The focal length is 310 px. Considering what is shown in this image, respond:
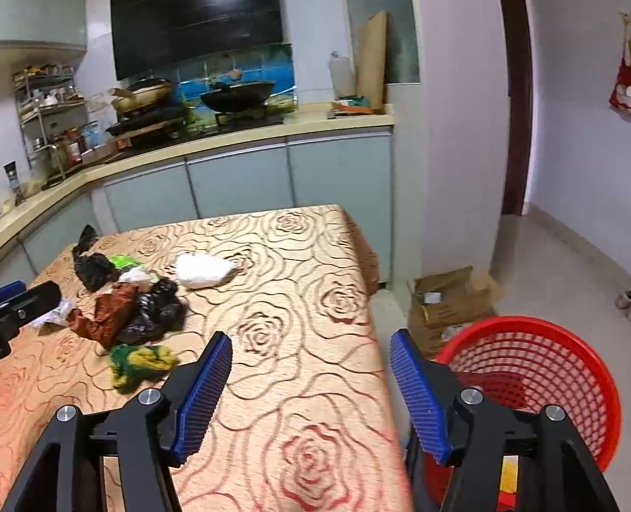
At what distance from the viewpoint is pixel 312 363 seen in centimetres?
25.8

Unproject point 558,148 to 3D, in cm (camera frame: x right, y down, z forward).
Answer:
(164.5, -73.5, 149.2)

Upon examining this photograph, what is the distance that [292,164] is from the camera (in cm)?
104.3

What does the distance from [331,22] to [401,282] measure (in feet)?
4.349

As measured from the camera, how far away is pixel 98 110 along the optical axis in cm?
121.0

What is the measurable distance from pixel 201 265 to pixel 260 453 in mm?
245

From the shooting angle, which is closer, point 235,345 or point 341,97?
point 235,345

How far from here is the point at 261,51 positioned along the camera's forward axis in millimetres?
1263

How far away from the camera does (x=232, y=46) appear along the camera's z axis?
1156 mm

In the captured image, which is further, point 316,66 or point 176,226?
point 316,66

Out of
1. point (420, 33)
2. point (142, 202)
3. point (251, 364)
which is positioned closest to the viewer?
point (251, 364)

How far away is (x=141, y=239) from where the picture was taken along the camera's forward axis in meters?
0.535

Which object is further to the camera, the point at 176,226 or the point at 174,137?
the point at 174,137

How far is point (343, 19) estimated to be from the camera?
4.000 feet

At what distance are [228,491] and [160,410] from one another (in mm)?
151

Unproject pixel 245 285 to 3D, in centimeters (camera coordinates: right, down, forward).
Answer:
(-8.6, 3.6, 37.1)

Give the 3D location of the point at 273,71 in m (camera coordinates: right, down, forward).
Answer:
(-0.206, -0.926, 1.328)

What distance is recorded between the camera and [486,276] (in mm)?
1014

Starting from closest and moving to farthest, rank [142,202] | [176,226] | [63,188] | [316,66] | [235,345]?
[235,345] < [176,226] < [63,188] < [142,202] < [316,66]

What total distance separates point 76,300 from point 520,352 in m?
0.613

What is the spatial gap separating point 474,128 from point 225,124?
0.959 meters

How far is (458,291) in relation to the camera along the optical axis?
991 mm

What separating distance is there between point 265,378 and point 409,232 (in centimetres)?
92.1
